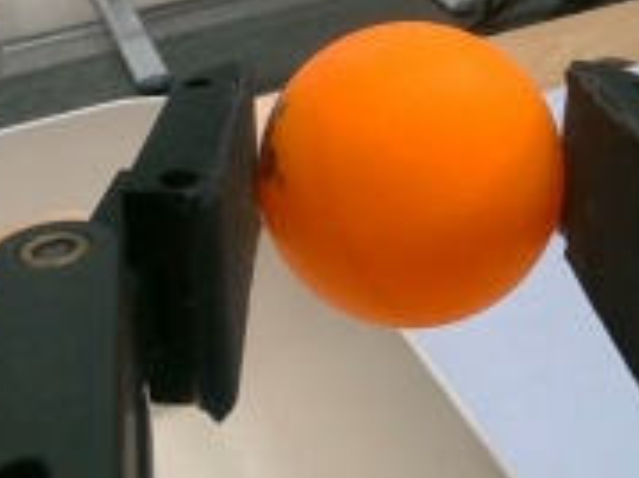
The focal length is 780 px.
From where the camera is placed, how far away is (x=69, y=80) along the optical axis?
5.397ft

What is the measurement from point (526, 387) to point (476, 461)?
19.1 cm

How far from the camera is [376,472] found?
0.23 meters

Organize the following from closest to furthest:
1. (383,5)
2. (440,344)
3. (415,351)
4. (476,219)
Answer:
(476,219)
(415,351)
(440,344)
(383,5)

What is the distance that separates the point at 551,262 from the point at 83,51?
1.53 m

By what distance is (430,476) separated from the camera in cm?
19.9

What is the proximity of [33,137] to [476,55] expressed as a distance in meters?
0.18

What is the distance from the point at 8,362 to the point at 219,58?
68.07 inches

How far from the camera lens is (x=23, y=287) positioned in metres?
0.07

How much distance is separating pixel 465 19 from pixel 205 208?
6.315 feet

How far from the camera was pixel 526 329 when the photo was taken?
14.87 inches

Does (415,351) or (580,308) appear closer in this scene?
(415,351)

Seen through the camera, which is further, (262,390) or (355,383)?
(262,390)

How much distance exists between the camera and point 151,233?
8.4 cm

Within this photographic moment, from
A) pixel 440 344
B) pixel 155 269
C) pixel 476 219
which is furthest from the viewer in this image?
pixel 440 344

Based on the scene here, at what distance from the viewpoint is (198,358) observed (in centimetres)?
8.9

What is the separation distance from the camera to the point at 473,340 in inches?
14.68

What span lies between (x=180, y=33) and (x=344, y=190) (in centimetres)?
178.6

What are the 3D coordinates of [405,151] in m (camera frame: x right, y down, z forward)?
(0.012, -0.012, 0.104)

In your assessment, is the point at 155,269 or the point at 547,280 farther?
the point at 547,280

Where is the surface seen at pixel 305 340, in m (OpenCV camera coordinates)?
(-0.004, 0.033, 0.259)

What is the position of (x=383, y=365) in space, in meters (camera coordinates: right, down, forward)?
(0.017, 0.033, 0.205)

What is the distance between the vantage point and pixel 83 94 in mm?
1613
